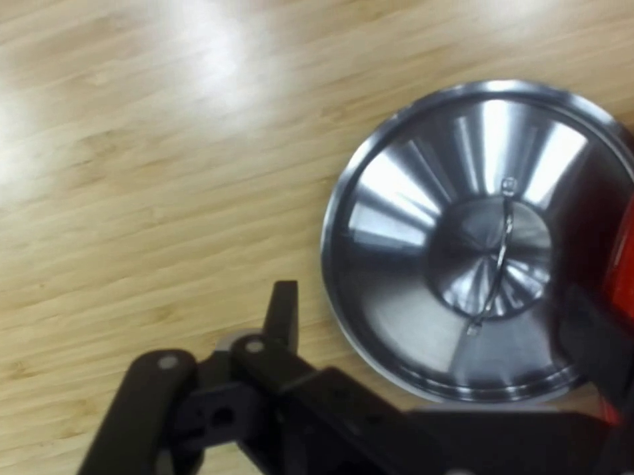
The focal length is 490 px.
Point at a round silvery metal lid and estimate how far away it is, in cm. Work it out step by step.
Pixel: (484, 189)
Edge pixels: (422, 396), (518, 81)
Span in pixels = √((518 − 422)² + (396 − 81)²) = 329 px
True span ≈ 12.1 cm
Distance from the camera = focal length × true span / span in pixels = 490 × 12.1 / 329 = 18.0 cm
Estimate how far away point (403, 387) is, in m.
0.193
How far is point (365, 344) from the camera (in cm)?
18.9
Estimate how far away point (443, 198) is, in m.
0.175
